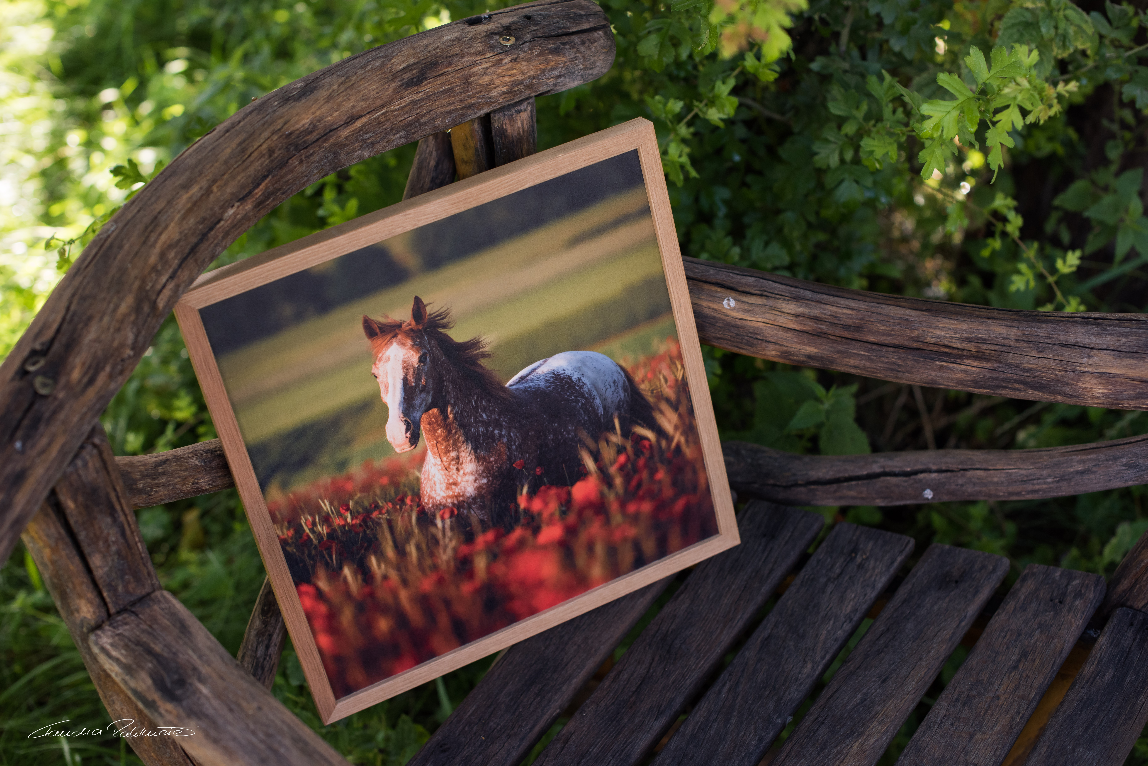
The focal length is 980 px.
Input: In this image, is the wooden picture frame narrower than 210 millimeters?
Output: no
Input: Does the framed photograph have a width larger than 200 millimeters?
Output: yes
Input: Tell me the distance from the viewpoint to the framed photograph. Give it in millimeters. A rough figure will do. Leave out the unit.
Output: 825
